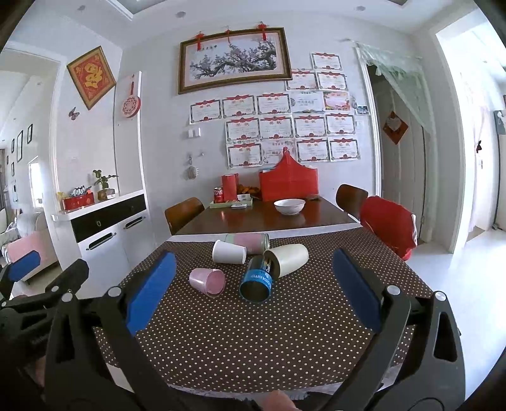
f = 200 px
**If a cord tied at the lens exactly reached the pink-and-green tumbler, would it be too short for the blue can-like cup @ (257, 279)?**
No

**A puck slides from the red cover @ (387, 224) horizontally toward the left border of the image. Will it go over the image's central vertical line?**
Yes

